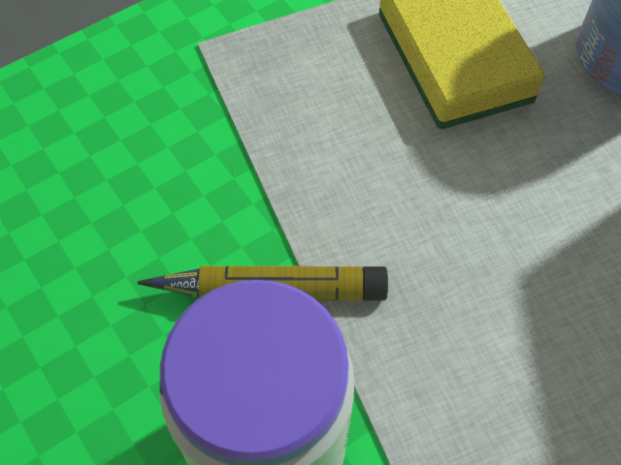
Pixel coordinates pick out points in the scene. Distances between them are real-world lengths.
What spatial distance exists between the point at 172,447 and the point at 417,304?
0.450 feet

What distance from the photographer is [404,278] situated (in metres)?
0.424

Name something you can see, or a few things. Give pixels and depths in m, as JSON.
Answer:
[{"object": "marker", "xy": [296, 276], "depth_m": 0.405}]

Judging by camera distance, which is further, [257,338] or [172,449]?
[172,449]

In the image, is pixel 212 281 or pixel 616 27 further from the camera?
pixel 616 27

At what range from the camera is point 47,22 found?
1.659m

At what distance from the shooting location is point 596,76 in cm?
47.6

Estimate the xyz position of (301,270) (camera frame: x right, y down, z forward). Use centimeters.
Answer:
(-0.4, 1.9, 40.7)

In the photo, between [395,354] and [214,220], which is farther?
[214,220]

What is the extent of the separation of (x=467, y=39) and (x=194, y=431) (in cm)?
29.0

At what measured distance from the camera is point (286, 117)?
47.3 cm

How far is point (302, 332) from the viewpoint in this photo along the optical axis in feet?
0.954

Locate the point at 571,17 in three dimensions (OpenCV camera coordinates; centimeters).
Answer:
(15.9, -13.1, 51.0)

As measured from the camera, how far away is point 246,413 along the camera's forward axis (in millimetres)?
277

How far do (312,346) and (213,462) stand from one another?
52 millimetres

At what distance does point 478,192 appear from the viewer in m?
0.449

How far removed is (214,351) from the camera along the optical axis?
287 millimetres

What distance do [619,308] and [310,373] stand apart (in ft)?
0.669
